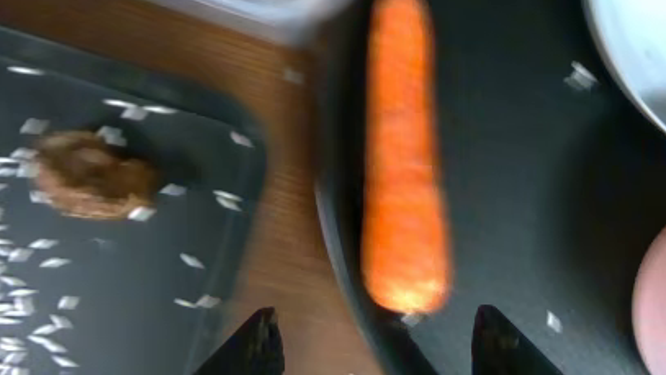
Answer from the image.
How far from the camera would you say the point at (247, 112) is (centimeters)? about 22.1 centimeters
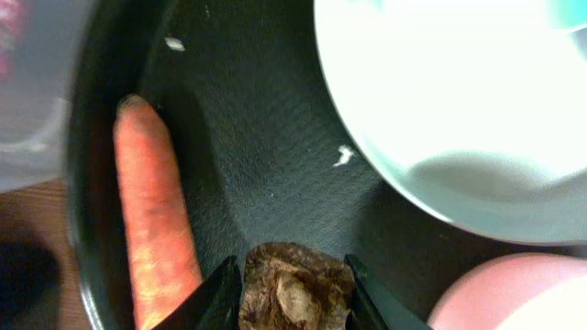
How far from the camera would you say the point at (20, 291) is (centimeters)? about 12.9 centimeters
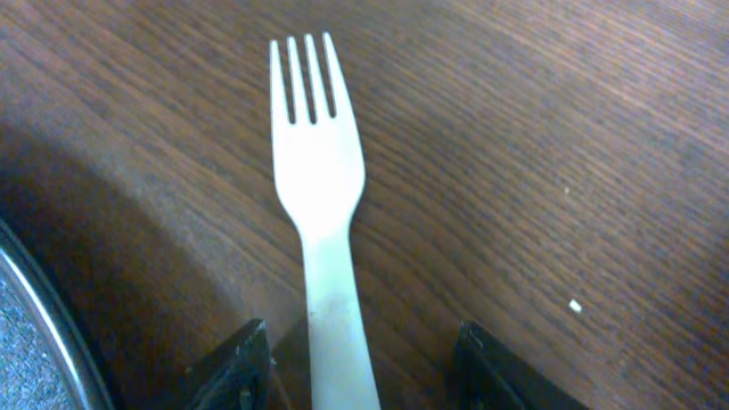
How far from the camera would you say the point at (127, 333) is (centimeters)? about 10.4 centimeters
